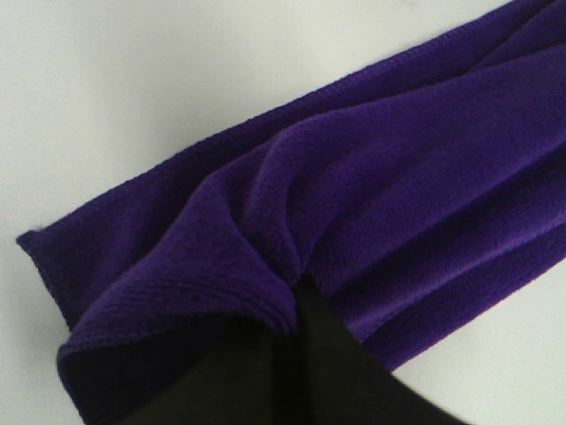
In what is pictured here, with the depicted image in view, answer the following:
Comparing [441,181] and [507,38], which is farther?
[507,38]

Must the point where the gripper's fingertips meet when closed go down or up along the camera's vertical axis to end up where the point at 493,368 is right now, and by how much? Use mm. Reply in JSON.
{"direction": "down", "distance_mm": 41}

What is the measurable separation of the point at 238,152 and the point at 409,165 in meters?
0.065

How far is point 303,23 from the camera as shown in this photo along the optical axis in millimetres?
186

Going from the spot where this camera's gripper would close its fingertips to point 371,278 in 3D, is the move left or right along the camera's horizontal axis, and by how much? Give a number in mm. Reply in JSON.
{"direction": "right", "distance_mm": 32}

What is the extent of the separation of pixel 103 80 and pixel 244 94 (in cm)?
5.6

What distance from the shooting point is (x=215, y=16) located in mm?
183

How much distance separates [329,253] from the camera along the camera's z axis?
141 mm

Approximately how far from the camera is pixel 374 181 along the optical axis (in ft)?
0.509

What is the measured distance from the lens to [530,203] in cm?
17.1

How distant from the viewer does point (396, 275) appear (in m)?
0.156

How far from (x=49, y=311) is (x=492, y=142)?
0.174 meters

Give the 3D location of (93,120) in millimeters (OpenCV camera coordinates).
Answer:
(-73, -28, 171)

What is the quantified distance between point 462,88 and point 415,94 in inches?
0.77

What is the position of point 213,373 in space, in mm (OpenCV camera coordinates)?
(-11, 30, 73)

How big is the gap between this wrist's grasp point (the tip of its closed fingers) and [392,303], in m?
0.053

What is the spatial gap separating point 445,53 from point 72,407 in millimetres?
202

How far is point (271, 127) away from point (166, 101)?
4.3cm

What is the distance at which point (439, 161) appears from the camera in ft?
0.529

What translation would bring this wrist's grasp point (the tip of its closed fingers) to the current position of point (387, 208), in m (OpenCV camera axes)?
(0.037, -0.026, 0.031)

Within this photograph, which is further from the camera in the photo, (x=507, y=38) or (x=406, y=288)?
(x=507, y=38)

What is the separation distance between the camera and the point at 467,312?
17.6cm

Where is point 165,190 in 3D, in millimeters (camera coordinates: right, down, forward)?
(-44, -1, 167)

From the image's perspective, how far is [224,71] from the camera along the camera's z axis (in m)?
0.180
